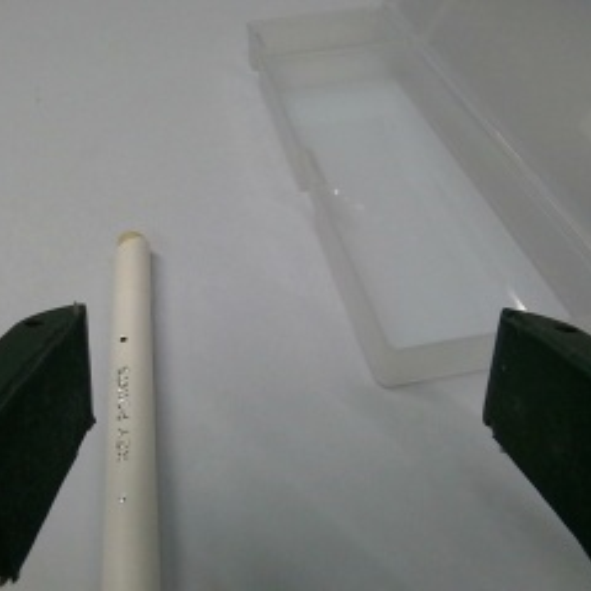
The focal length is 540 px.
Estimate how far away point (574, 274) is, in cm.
17.7
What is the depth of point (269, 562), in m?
0.125
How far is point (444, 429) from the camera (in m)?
0.144
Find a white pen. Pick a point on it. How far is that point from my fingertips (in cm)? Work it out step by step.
Where the fingertips would meet: pixel (278, 326), depth ≈ 11.2 cm
White pen: pixel (129, 535), depth ≈ 12.1 cm
Ahead = object depth - fingertip depth = 12.1 - 11.2 = 0.9 cm
Right of the fingertips ≈ -3.3 cm
Down from the fingertips ≈ 4.8 cm
Distance = sqrt(ahead^2 + right^2 + down^2) = sqrt(0.9^2 + (-3.3)^2 + 4.8^2) = 5.9 cm
